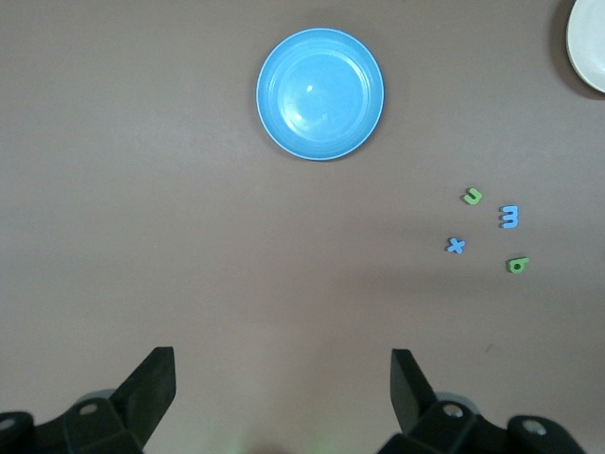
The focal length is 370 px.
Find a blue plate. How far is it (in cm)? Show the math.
Position in the image: (320, 93)
Opposite edges: (319, 27), (319, 160)
Size in pixels = 160 − 27 = 133 px
Real size ≈ 20.0 cm
Distance from the camera = focal length × real size ÷ size in pixels = 370 × 20.0 ÷ 133 = 55.6 cm
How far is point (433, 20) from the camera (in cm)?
57.3
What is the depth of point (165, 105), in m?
0.61
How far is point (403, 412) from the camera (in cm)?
12.7
